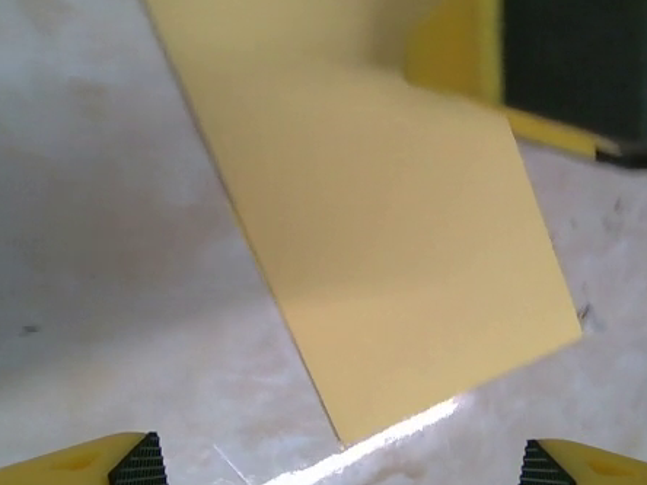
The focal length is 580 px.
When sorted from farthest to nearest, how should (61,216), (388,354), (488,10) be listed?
(388,354), (61,216), (488,10)

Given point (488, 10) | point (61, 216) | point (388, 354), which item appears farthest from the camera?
point (388, 354)

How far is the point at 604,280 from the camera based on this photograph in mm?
251

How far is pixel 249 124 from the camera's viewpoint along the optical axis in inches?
7.35

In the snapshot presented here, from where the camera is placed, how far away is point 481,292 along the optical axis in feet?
0.638

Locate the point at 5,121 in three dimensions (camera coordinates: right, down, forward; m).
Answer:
(-0.093, -0.035, 0.169)

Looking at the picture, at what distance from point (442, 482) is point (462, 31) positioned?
6.35 inches

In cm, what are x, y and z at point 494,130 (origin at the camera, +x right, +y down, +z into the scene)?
(5.8, -3.8, 19.3)

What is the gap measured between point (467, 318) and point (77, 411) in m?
0.127

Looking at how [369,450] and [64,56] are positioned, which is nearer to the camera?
[64,56]

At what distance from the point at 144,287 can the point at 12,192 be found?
0.153 feet

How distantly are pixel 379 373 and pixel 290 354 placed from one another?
1.24 inches

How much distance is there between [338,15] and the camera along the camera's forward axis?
0.191 m

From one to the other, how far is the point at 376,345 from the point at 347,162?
2.48 inches

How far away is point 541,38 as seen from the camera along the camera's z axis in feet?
0.424

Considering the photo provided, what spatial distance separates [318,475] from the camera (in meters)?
0.196

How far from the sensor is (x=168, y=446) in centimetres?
17.9

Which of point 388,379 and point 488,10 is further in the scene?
point 388,379

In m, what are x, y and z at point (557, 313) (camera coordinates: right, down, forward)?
(0.083, 0.025, 0.200)

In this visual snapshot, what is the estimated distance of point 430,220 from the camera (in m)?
0.192

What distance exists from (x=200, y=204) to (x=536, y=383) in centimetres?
15.4

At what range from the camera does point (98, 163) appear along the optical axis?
0.178m

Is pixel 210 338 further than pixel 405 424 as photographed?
No
